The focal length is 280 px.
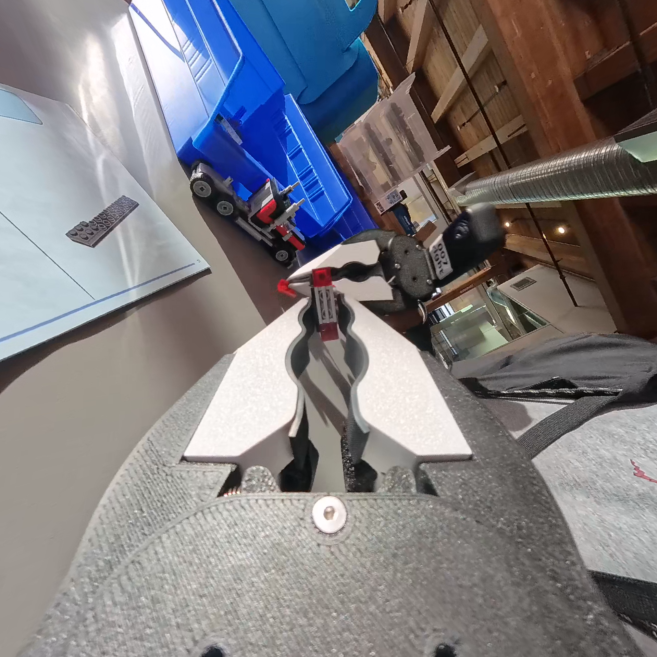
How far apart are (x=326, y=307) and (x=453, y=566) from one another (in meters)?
0.092

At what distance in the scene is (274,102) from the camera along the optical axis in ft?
1.557

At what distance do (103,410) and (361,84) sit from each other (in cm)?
71.0

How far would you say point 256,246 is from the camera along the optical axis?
1.007 ft

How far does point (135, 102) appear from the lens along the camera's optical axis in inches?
9.70

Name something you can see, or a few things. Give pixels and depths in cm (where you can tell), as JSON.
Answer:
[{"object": "blue bin", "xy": [227, 106]}, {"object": "grey table", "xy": [88, 391], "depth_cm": 10.9}, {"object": "small sub-assembly", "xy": [325, 308], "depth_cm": 12.1}, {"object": "instruction booklet", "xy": [71, 213], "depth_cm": 14.0}, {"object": "partly built truck", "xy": [248, 213], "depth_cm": 28.6}]

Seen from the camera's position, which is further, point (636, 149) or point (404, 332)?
point (636, 149)

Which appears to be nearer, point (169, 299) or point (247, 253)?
point (169, 299)

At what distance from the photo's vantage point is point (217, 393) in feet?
0.262

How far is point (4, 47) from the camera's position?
0.520 feet

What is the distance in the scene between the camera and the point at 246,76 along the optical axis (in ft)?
1.455

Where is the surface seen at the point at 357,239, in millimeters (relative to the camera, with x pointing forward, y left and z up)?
(272, -28, 88)

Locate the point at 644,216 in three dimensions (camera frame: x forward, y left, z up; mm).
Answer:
(3092, -3522, 1252)

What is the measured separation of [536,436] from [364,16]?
0.706m

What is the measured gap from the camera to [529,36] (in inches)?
107.46

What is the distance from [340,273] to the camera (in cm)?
28.4

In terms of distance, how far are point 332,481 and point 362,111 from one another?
82.1 cm
